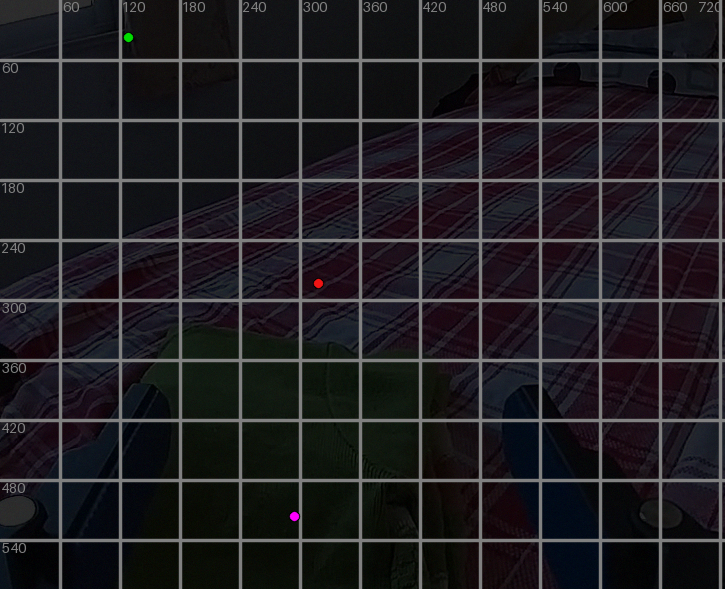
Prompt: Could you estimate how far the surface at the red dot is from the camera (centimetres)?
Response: 62.4 centimeters

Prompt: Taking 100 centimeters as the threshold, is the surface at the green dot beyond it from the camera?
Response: Yes

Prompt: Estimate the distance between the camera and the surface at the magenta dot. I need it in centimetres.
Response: 28.2 centimeters

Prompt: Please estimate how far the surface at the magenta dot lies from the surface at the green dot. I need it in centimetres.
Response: 148.4 centimeters

